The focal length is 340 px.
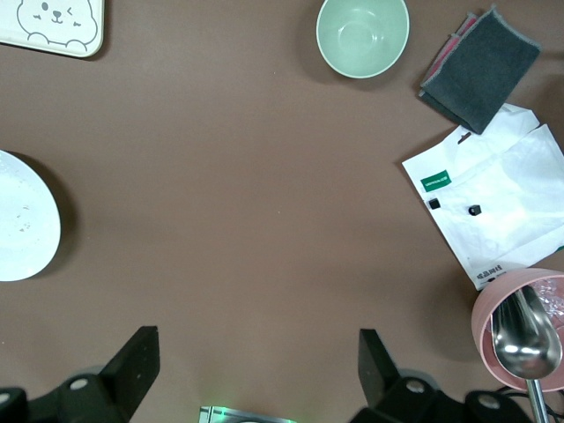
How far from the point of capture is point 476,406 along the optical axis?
0.095 m

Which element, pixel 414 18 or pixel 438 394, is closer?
pixel 438 394

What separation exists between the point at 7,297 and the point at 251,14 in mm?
647

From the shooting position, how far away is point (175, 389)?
65.3 centimetres

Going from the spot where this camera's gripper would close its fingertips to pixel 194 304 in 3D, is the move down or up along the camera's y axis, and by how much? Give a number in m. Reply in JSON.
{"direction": "down", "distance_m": 0.103}

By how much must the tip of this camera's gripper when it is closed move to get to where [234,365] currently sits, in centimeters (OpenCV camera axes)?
(-8.2, 22.6, 47.3)

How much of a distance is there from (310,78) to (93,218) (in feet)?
1.388

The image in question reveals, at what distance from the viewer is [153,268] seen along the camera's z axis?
592 mm

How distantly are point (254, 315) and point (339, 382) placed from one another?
211 mm

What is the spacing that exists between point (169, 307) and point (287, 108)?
1.313 ft

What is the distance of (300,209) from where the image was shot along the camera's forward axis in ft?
1.834

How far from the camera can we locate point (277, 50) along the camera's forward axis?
1.640 ft

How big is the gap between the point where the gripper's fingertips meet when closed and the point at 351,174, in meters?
0.414

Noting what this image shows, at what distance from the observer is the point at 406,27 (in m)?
0.453

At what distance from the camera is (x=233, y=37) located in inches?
19.57

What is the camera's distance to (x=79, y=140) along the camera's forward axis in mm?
540

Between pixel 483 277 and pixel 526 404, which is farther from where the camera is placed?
pixel 526 404

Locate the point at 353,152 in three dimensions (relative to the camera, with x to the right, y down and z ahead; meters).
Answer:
(0.109, -0.095, 0.534)

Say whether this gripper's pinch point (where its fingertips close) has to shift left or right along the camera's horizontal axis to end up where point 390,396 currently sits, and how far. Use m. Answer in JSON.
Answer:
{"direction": "right", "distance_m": 0.043}

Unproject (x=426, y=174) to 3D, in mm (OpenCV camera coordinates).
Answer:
(223, -60, 535)

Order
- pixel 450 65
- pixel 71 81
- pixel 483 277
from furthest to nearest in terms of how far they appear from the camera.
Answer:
pixel 483 277
pixel 71 81
pixel 450 65

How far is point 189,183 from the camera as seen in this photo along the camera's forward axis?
0.553 m

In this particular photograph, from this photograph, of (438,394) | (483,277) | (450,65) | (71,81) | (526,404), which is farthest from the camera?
(526,404)

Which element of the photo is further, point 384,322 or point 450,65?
point 384,322

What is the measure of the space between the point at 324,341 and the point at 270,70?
470 mm

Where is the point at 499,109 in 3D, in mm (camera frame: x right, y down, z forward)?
(318, -153, 501)

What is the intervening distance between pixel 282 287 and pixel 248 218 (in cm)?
13.5
